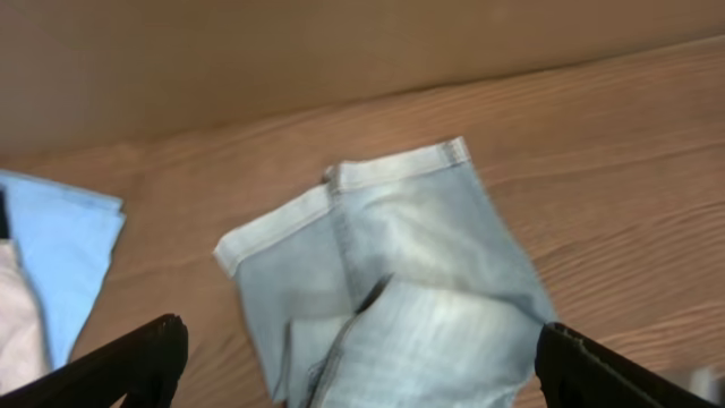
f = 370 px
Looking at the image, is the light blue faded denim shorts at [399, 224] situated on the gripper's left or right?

right

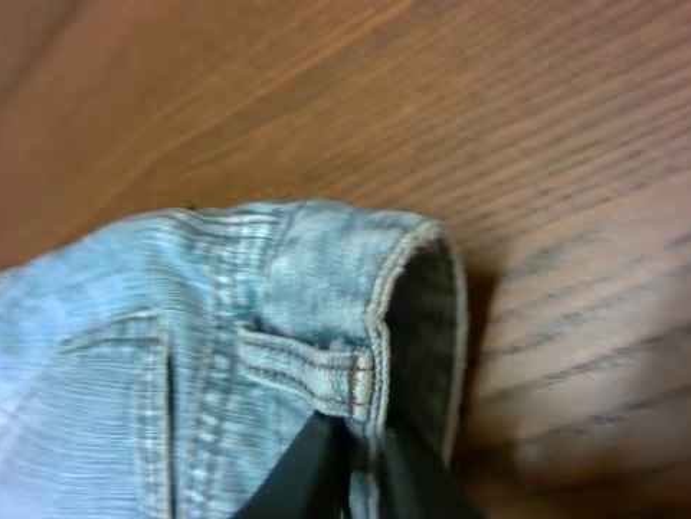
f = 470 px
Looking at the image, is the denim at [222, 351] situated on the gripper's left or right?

left

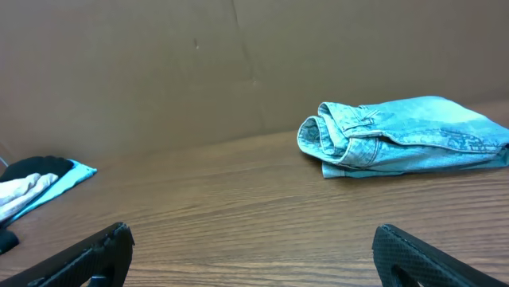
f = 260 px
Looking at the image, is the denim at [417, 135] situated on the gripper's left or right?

right

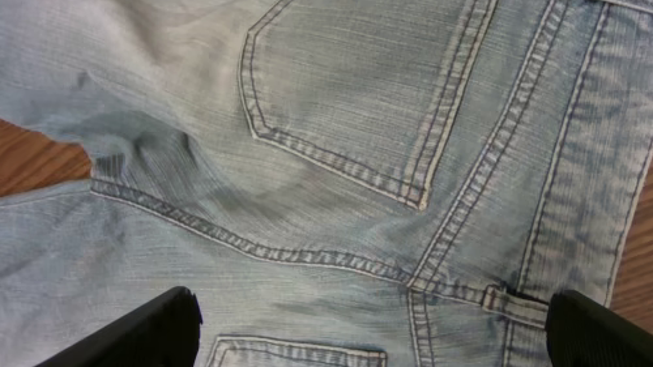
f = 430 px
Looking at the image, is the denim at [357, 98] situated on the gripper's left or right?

left

